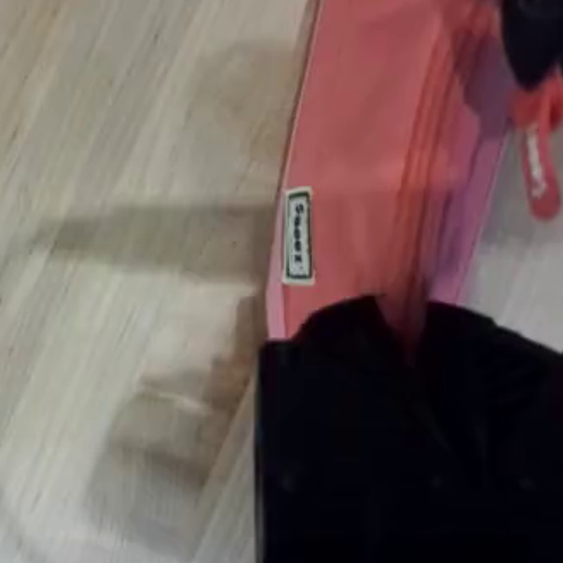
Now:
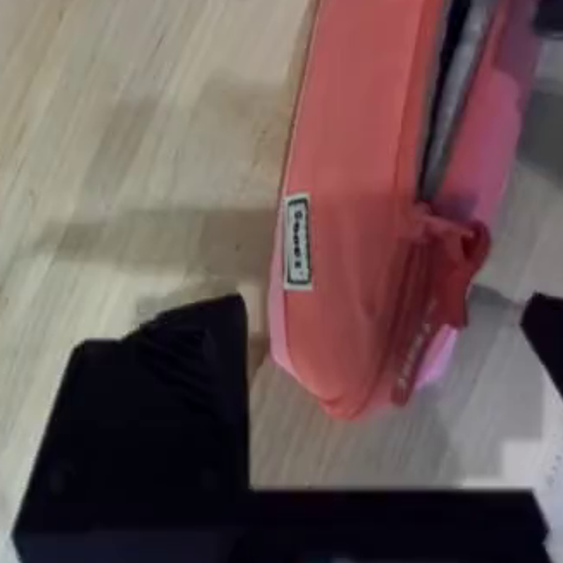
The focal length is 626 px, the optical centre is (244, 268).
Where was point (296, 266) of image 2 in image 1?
[297, 260]
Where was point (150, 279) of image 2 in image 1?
[146, 277]
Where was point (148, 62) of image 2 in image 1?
[144, 59]
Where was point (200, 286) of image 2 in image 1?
[195, 283]
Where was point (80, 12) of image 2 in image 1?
[74, 9]
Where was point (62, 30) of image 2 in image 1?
[57, 26]
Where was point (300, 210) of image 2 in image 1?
[301, 204]
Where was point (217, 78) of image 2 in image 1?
[213, 75]
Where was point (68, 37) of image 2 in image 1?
[62, 33]
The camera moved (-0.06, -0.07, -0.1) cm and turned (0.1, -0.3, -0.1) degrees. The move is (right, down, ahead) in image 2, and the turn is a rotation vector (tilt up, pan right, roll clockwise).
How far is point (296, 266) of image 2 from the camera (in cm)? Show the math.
Match in image 1: (297, 260)
Lens distortion: small
Corrected for the turn = (297, 260) rotated by (-0.1, 0.3, 0.1) degrees = (300, 261)
Parallax in y = 261 − 266 = -5 px, too small to triangulate
Estimated depth ≈ 24.1 cm
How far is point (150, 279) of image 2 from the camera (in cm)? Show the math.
Match in image 1: (146, 277)
Lens distortion: small
Corrected for the turn = (146, 277) rotated by (-0.1, 0.3, 0.1) degrees = (149, 278)
Parallax in x = 149 − 150 = -1 px, too small to triangulate
Estimated depth ≈ 28.2 cm
